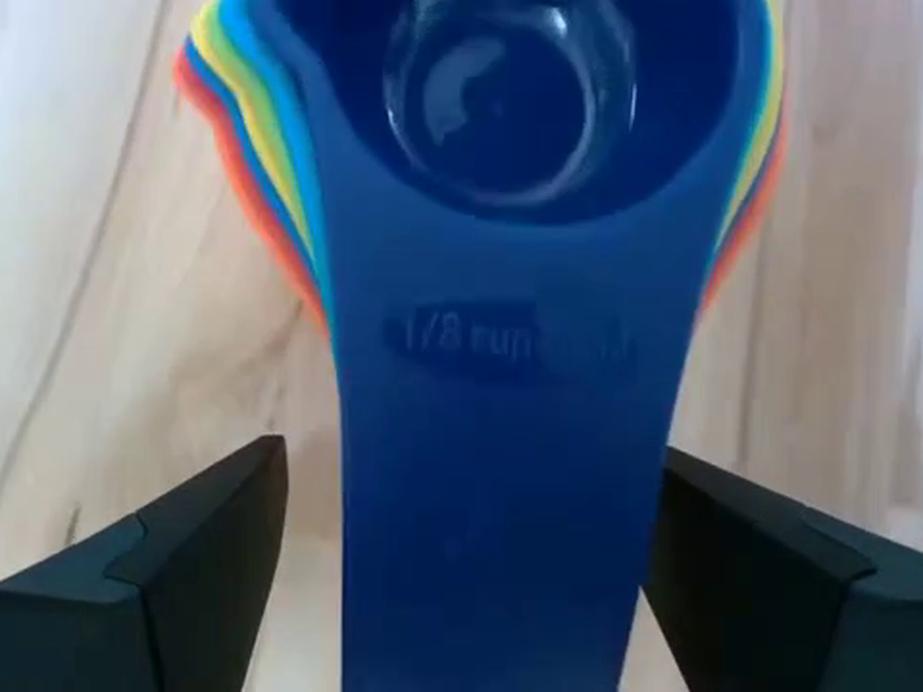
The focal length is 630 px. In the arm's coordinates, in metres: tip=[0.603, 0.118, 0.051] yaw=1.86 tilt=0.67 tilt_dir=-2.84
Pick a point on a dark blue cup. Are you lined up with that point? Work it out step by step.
Dark blue cup: at (489, 116)
Where the gripper would land if lowered straight down: (445, 462)
Error right in the picture ≈ 0.004 m
Error up in the picture ≈ 0.037 m
Picture right, in the arm's axes = (cos(yaw), sin(yaw)) = (cos(1.86), sin(1.86)) = (-0.285, 0.958)
Picture up, in the arm's axes = (-sin(yaw), cos(yaw)) = (-0.958, -0.285)
Move = error right × picture right + error up × picture up = 0.004 × (-0.285, 0.958) + 0.037 × (-0.958, -0.285) = (-0.037, -0.007) m
Goal = tip + move = (0.603, 0.118) + (-0.037, -0.007) = (0.566, 0.111) m
Length of the move = √((-0.037)² + (-0.007)²) = 0.038 m
Lined up (within 0.02 m)? 0.038 ≥ 0.02, so no
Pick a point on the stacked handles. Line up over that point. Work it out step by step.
Stacked handles: at (489, 479)
Where the gripper would land if lowered straight down: (445, 462)
Error right in the picture ≈ 0.003 m
Error up in the picture ≈ -0.007 m
Picture right, in the arm's axes = (cos(yaw), sin(yaw)) = (cos(1.86), sin(1.86)) = (-0.285, 0.958)
Picture up, in the arm's axes = (-sin(yaw), cos(yaw)) = (-0.958, -0.285)
Move = error right × picture right + error up × picture up = 0.003 × (-0.285, 0.958) + (-0.007) × (-0.958, -0.285) = (0.006, 0.005) m
Goal = tip + move = (0.603, 0.118) + (0.006, 0.005) = (0.609, 0.123) m
Length of the move = √(0.006² + 0.005²) = 0.008 m
Already lined up (within 0.02 m)? 0.008 < 0.02, so yes
